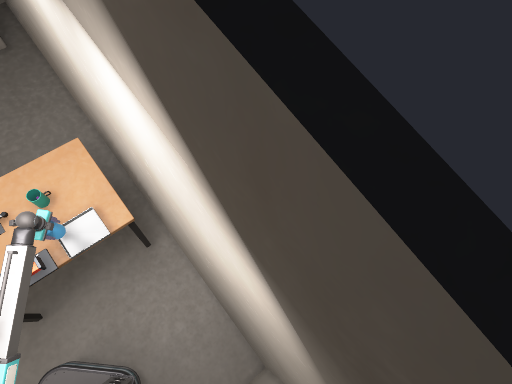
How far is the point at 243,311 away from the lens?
1.442 m

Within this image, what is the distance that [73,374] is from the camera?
196.9 centimetres

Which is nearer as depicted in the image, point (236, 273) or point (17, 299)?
point (236, 273)

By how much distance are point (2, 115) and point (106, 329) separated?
1.921 m

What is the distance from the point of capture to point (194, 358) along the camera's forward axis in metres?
2.332

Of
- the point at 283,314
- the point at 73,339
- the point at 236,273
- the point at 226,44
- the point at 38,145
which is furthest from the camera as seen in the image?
the point at 38,145

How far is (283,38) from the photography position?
0.294 meters

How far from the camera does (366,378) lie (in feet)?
1.696

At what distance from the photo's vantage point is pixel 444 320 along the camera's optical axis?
259 mm

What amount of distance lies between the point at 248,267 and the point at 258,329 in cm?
69.3

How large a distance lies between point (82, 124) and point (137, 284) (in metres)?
1.416

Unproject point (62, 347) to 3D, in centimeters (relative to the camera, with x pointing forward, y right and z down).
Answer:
(223.7, -129.5, 104.0)

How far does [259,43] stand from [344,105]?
90mm

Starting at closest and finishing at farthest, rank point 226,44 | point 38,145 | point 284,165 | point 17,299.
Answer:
point 226,44, point 284,165, point 17,299, point 38,145

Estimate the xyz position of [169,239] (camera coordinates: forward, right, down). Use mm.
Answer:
(2582, -668, 367)

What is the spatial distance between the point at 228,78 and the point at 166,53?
147 millimetres

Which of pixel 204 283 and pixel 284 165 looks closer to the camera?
pixel 284 165

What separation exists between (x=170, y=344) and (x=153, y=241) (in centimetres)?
74.6

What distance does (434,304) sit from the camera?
258mm

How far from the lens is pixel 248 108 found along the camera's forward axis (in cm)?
32.6

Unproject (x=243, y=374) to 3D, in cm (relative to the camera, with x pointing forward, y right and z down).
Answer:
(234.5, -8.8, 128.0)

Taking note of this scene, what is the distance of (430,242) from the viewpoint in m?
0.248

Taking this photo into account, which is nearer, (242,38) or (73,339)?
(242,38)
